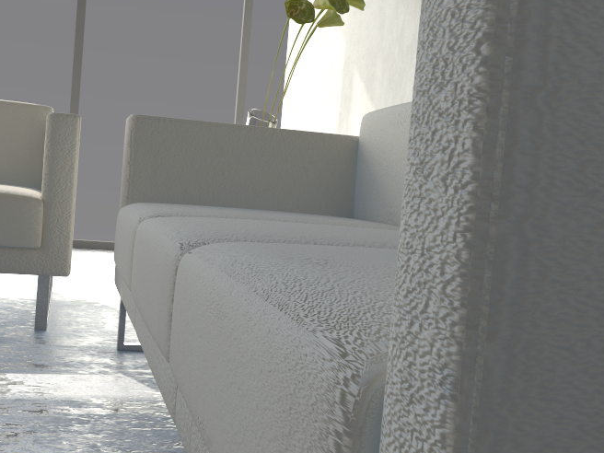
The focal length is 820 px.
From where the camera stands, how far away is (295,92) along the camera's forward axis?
3.68m

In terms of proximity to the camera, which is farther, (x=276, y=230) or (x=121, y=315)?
(x=121, y=315)

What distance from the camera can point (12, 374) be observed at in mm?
1691

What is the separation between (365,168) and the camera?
2.06 metres

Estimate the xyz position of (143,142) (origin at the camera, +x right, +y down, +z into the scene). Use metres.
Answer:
(-0.39, -0.21, 2.00)

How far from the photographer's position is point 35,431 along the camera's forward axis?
1.33 meters

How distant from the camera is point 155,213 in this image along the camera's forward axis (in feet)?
4.93

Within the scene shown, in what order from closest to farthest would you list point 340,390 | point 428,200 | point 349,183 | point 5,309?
point 428,200 → point 340,390 → point 349,183 → point 5,309

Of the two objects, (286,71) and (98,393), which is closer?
(98,393)

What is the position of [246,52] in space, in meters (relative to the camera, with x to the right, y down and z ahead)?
(-0.33, -1.04, 4.84)

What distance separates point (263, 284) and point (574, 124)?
0.31 metres

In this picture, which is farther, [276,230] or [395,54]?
[395,54]

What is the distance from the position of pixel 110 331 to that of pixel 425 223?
2050 millimetres

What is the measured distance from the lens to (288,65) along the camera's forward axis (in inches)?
150

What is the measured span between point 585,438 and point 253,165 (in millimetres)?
1817

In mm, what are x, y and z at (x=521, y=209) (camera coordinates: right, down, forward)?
(73, -6, 276)

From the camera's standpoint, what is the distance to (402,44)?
2.51m

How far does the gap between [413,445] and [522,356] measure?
0.06 meters

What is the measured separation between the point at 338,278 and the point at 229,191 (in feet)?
5.10

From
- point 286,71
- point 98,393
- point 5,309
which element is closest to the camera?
point 98,393

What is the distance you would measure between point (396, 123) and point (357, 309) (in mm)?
1487

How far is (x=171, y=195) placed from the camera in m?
2.02

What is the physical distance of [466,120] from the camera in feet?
0.93
